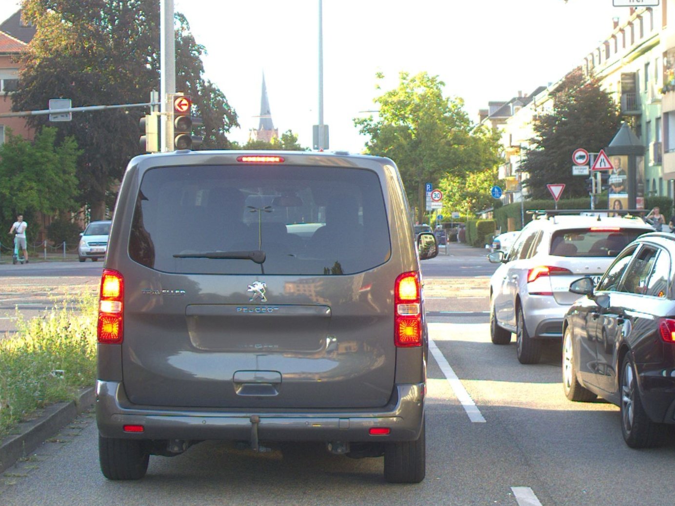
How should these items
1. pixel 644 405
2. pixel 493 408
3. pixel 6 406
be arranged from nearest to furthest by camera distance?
pixel 644 405 < pixel 6 406 < pixel 493 408

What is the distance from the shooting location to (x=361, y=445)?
889 centimetres

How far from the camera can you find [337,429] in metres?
8.83

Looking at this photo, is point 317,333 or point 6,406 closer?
point 317,333

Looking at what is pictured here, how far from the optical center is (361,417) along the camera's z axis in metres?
8.87

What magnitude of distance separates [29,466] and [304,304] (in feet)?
8.04

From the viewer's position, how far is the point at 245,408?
8.96 metres

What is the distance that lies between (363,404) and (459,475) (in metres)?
1.31

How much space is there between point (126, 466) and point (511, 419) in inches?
166

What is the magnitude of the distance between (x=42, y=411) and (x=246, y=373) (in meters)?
3.30

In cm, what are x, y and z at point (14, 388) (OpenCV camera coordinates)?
(-244, 102, 1268)

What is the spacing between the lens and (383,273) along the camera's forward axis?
895 centimetres

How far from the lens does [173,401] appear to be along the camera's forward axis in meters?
8.95

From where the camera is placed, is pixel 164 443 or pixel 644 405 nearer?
pixel 164 443

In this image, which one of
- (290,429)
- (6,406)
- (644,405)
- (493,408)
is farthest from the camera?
(493,408)

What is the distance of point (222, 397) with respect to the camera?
29.3 feet

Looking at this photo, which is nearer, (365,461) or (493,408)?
(365,461)

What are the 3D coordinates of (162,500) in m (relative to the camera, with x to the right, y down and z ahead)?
(-0.95, 1.33, 9.03)

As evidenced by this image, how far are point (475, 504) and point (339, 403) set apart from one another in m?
0.94

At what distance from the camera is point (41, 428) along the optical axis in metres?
11.2

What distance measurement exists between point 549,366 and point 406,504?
27.7 ft

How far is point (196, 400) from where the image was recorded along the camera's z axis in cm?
896

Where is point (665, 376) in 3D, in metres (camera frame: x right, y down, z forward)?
(2.06, 0.77, 10.45)
